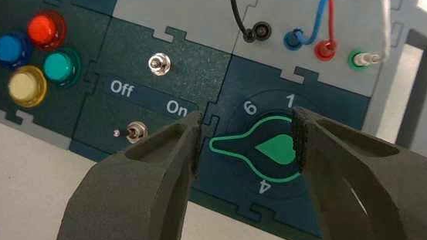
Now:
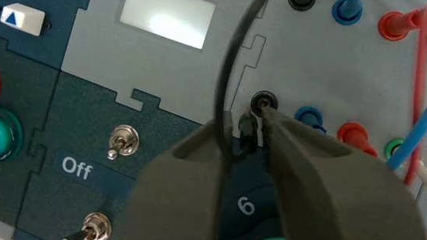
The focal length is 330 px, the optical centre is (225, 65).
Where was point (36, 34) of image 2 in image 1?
out of view
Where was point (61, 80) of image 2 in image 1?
[112, 24]
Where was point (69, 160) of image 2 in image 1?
[116, 83]
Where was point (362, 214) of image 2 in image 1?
on the gripper
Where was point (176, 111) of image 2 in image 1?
[198, 40]
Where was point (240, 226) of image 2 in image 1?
[246, 123]
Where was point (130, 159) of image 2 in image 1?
[163, 78]
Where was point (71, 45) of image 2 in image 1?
out of view
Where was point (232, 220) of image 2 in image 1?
[239, 119]
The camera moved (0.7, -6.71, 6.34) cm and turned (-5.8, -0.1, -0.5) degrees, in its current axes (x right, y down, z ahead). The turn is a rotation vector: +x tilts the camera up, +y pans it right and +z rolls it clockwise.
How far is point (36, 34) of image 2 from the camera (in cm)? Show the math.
In image 1: out of view, so can't triangulate
Depth ≈ 18.3 cm
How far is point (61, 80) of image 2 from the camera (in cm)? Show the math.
In image 1: (112, 24)
Lens distortion: small
Corrected for the turn = (112, 24) rotated by (5.8, 0.1, 0.5) degrees = (111, -11)
Shift in y = -11 - 80 = -91 px
Pixels from centre = -11 - 65 = -76 px
Depth = (focal length * move down - pixels from centre * move ahead) / shift = (330 * (-6.71) - (-76) * 6.34) / (-91) = (-2214.3 - (-481.84)) / (-91) = -1732.46 / (-91) = 19.0 cm
